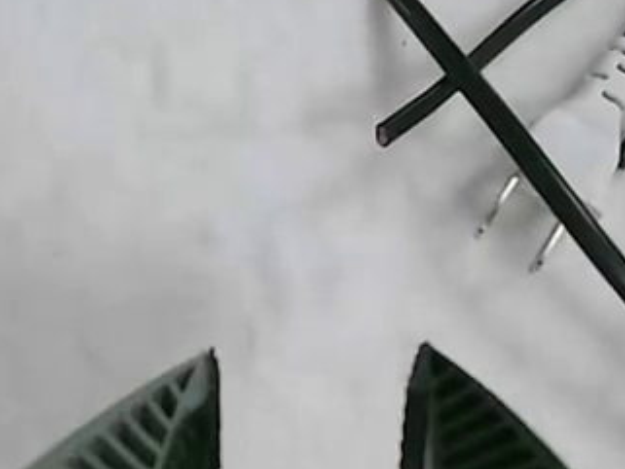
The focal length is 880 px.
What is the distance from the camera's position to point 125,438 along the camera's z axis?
11.0 centimetres

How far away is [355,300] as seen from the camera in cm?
17.1

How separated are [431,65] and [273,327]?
60 millimetres

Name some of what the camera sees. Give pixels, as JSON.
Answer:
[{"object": "black cable", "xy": [563, 191]}]

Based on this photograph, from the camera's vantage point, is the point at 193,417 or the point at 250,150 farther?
the point at 250,150

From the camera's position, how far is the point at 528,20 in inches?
6.81

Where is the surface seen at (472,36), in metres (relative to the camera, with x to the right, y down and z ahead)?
(0.031, -0.039, 0.174)

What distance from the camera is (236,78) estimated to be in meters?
0.17

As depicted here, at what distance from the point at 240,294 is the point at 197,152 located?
0.03 meters

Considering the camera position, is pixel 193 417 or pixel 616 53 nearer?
pixel 193 417

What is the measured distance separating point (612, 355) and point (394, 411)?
0.04 m

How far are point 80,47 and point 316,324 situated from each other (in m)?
0.07

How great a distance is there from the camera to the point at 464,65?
15.8 centimetres

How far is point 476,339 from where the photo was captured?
6.68 inches

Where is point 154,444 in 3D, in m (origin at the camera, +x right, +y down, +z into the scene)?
(-0.020, 0.026, 0.110)

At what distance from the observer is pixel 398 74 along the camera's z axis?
0.570 feet

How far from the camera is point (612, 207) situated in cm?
17.0
